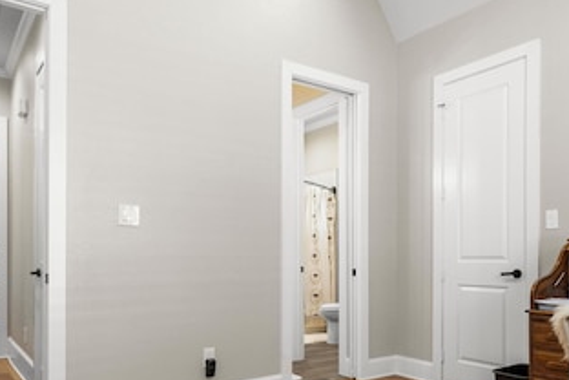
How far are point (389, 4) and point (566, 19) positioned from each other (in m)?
1.49

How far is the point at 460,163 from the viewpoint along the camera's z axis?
13.0 feet

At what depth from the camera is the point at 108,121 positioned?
3125mm

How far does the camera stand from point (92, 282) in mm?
2956

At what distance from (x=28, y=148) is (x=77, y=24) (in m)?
1.70

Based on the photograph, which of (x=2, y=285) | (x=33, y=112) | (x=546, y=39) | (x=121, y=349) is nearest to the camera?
(x=121, y=349)

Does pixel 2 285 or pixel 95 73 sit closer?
pixel 95 73

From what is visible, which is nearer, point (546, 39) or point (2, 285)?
point (546, 39)

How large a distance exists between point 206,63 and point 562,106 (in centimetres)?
226

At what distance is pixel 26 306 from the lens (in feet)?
14.1

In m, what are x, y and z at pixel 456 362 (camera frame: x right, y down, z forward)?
(1.29, 1.29, 3.76)

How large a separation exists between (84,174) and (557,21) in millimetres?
3032

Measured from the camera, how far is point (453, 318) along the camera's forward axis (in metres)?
3.84

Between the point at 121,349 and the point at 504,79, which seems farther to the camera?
the point at 504,79

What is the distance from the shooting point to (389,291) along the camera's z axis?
4.28 m

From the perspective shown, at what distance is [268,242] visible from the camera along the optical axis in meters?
3.64

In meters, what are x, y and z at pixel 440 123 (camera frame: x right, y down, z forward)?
(1.21, -0.49, 4.16)

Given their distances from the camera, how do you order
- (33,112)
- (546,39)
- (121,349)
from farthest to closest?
(33,112) → (546,39) → (121,349)

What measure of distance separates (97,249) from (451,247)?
249 centimetres

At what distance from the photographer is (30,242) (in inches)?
168

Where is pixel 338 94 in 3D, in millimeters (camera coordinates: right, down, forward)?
(444, -743, 4401)

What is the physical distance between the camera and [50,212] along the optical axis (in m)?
2.89

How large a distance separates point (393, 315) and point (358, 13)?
95.9 inches
